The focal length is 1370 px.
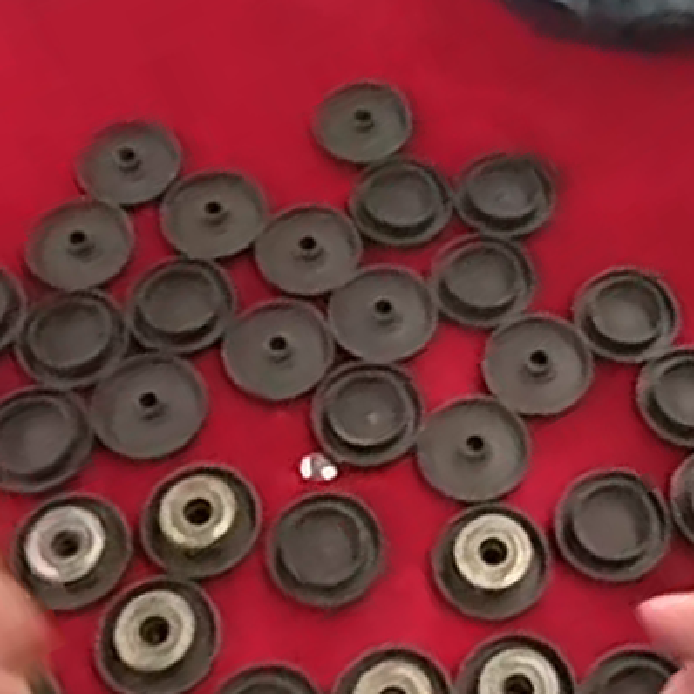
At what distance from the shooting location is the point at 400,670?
1.247 feet

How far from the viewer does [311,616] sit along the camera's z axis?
40.0cm

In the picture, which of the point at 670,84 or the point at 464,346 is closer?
the point at 464,346

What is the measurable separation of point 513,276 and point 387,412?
0.063 m

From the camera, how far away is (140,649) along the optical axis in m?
0.388

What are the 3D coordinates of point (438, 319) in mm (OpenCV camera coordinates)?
(29, -9, 435)

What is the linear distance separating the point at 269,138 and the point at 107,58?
6.8cm

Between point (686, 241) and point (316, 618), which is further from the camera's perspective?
point (686, 241)

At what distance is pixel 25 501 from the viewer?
0.415 m

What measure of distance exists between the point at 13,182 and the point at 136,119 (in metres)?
0.046

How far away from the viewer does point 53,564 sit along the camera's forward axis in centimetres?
40.3

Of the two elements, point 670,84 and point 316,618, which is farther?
point 670,84

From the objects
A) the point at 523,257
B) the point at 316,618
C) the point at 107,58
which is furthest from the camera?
the point at 107,58

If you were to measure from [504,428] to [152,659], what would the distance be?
120 mm

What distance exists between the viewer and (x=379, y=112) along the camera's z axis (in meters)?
0.469

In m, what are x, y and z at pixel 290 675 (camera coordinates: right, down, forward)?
(-0.015, 0.090, 0.389)

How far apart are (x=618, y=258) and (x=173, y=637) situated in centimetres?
18.1

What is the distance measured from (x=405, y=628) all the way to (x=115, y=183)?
17.4 centimetres

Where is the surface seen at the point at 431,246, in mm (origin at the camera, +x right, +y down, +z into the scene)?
(28, -33, 446)

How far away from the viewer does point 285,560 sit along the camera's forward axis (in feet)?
1.309

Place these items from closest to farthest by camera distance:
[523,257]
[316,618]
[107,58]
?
[316,618] → [523,257] → [107,58]

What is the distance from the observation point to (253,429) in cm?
42.4

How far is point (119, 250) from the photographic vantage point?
451 millimetres
